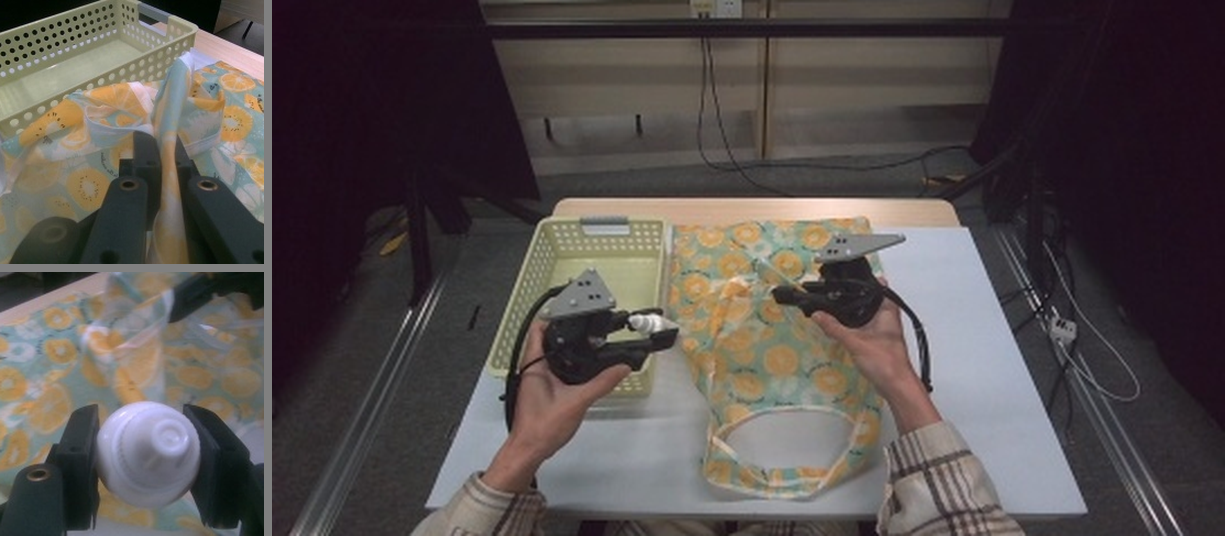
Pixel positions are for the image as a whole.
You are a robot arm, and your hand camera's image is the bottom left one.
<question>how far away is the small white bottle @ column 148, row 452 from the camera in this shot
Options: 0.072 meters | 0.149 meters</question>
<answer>0.072 meters</answer>
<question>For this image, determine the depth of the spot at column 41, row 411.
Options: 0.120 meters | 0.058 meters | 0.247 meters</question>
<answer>0.247 meters</answer>
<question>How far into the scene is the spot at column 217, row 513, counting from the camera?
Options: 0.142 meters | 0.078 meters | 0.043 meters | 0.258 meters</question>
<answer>0.078 meters</answer>
